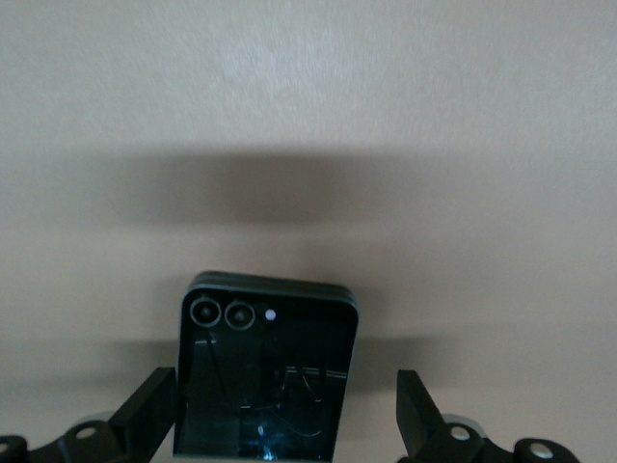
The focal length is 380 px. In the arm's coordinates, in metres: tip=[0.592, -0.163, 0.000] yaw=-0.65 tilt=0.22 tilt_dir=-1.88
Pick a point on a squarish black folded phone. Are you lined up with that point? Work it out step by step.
Squarish black folded phone: pixel (265, 376)
Going straight down, the gripper lands at: (288, 377)
Offset right in the picture: about -0.009 m
Offset up in the picture: about 0.009 m
Picture right, in the arm's axes = (cos(yaw), sin(yaw)) = (cos(-0.65), sin(-0.65)) = (0.796, -0.605)
Picture up, in the arm's axes = (-sin(yaw), cos(yaw)) = (0.605, 0.796)
Move = offset right * picture right + offset up * picture up = -0.009 * (0.796, -0.605) + 0.009 * (0.605, 0.796) = (-0.002, 0.013) m
Target = tip + move = (0.592, -0.163) + (-0.002, 0.013) = (0.590, -0.150) m
Distance to move = sqrt((-0.002)^2 + 0.013^2) = 0.013 m
Lined up (within 0.02 m)? 0.013 < 0.02, so yes
